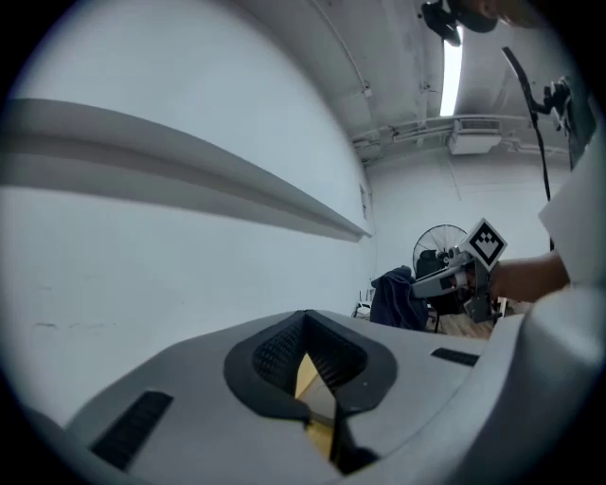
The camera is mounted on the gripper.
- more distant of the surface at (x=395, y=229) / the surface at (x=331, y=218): the surface at (x=395, y=229)
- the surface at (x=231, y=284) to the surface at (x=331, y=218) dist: 36 inches
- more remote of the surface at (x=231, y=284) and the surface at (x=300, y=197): the surface at (x=300, y=197)
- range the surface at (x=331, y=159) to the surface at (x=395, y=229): 83 inches
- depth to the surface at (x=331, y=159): 40 inches
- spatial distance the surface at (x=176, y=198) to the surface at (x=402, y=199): 126 inches
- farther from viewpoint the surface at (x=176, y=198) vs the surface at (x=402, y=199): the surface at (x=402, y=199)
